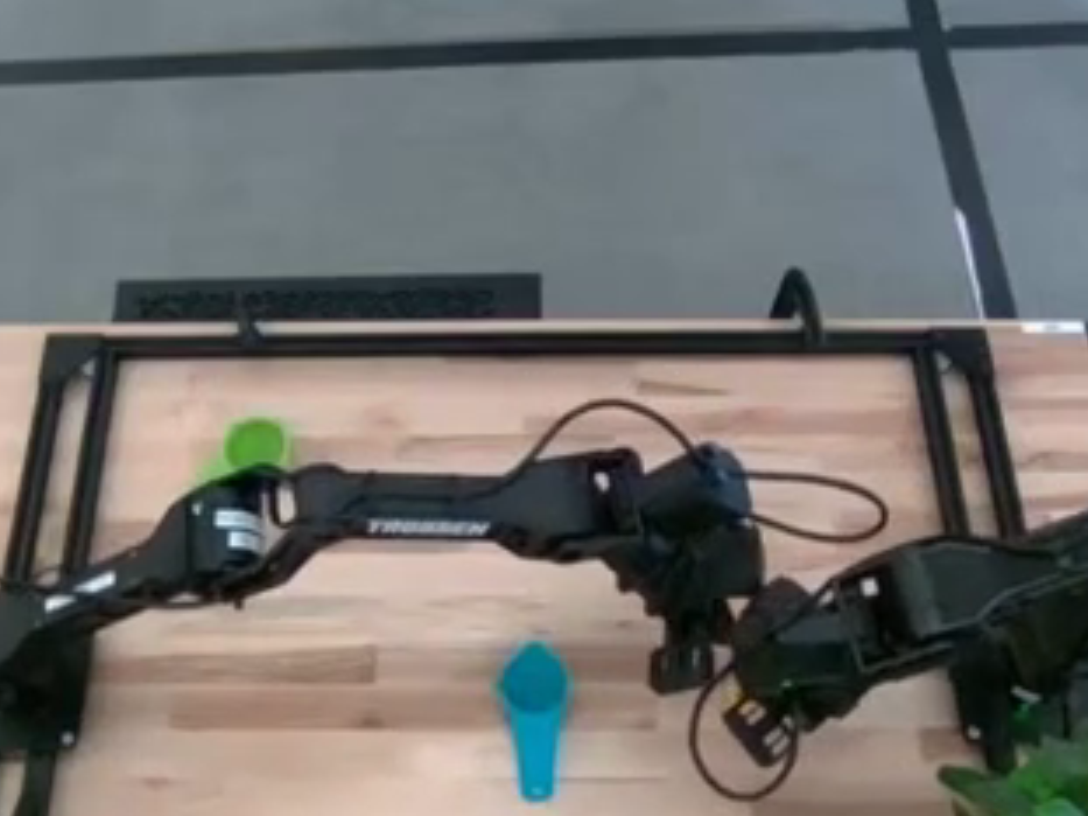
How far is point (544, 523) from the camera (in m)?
0.817
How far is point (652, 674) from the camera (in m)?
0.912
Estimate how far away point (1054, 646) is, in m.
0.876
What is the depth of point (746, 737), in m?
0.874
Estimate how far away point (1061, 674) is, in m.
0.891
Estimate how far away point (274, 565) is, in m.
0.777
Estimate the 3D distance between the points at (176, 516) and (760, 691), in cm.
47.2
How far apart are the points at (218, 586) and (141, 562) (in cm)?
8.9
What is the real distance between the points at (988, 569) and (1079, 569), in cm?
5.4
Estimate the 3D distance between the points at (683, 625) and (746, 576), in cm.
7.3
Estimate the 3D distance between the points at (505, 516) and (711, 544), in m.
0.197
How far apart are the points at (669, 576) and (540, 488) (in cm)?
15.0
